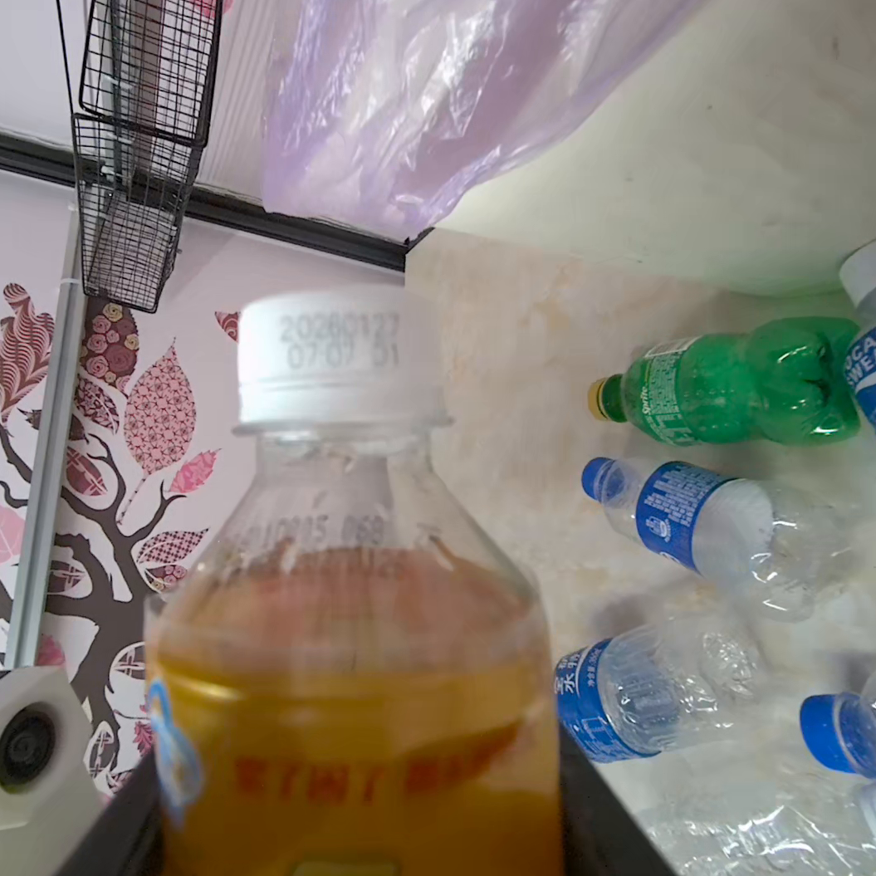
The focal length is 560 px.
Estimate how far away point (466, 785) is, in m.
0.058
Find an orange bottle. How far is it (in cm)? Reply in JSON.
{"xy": [292, 845], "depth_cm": 5.6}
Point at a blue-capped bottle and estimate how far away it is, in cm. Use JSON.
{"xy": [751, 534], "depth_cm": 27.7}
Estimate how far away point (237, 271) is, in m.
0.809
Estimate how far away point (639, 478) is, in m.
0.352
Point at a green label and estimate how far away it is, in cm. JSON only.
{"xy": [658, 392], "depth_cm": 33.2}
